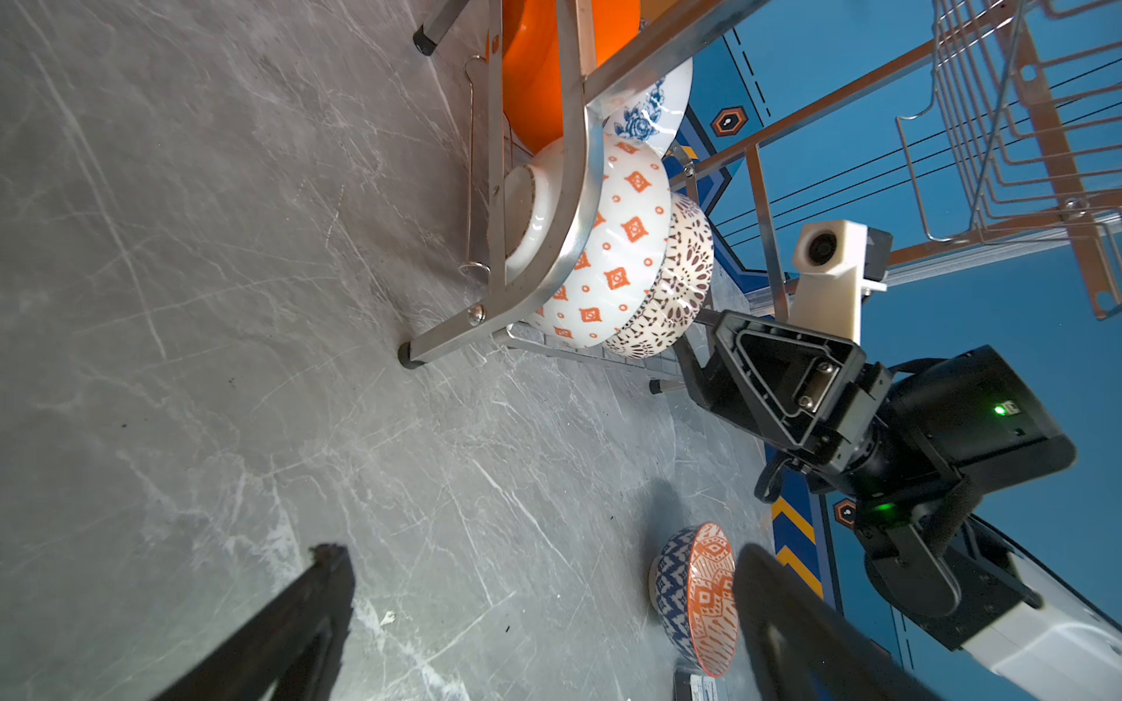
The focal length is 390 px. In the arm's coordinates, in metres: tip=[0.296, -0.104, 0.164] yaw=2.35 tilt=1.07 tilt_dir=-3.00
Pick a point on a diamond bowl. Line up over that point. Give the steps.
Diamond bowl: pixel (612, 243)
Where the gripper would land: (312, 526)
Gap right in the picture ≈ 0.062 m
Gap up in the picture ≈ 0.116 m
Picture right, in the arm's axes = (cos(yaw), sin(yaw)) = (cos(2.35), sin(2.35)) = (-0.703, 0.711)
Picture up, in the arm's axes = (-sin(yaw), cos(yaw)) = (-0.711, -0.703)
Move = gap right × picture right + gap up × picture up = 0.062 × (-0.703, 0.711) + 0.116 × (-0.711, -0.703) = (-0.126, -0.037) m
New position = tip + move = (0.296, -0.104) + (-0.126, -0.037) = (0.170, -0.141) m
Distance to move = √((-0.126)² + (-0.037)²) = 0.131 m
Lined up to begin with (within 0.02 m)? 0.131 ≥ 0.02, so no
